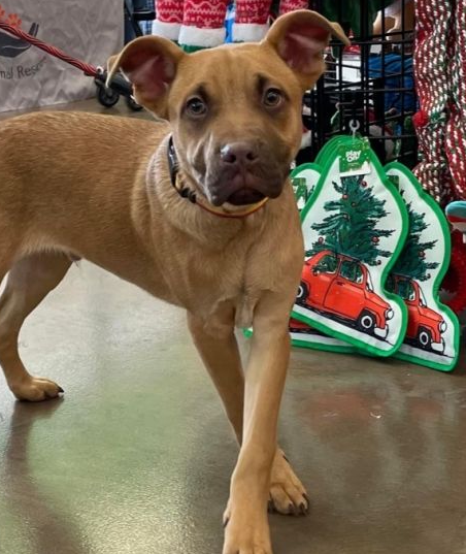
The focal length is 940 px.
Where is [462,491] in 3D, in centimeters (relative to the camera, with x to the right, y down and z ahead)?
(49, 46, 206)

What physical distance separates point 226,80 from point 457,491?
100 centimetres

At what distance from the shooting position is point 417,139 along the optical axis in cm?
325

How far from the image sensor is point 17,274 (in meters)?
2.53

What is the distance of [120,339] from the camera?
2.99 metres

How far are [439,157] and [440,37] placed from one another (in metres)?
0.36

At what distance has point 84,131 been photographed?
2.30 m

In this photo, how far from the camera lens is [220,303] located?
2011mm

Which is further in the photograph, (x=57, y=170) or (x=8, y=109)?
(x=8, y=109)

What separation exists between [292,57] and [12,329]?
106 centimetres

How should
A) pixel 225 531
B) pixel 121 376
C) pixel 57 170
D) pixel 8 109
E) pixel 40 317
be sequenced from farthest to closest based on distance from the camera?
pixel 8 109
pixel 40 317
pixel 121 376
pixel 57 170
pixel 225 531

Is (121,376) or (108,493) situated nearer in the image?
(108,493)

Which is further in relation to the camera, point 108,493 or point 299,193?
point 299,193

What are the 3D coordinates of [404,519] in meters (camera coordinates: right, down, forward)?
(0.35, 0.50, 1.95)

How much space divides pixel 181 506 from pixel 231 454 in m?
0.26

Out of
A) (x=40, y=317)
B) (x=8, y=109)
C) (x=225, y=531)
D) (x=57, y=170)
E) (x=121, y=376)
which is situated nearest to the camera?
(x=225, y=531)

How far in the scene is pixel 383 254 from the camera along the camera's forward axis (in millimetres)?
2845

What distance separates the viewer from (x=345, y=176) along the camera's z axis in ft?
9.55

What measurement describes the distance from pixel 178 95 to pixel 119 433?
2.97 feet

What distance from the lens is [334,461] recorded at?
2.21 m

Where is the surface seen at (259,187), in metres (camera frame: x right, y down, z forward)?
(0.05, -0.16, 1.72)

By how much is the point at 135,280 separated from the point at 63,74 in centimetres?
619

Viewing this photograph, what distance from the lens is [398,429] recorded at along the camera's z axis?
235cm
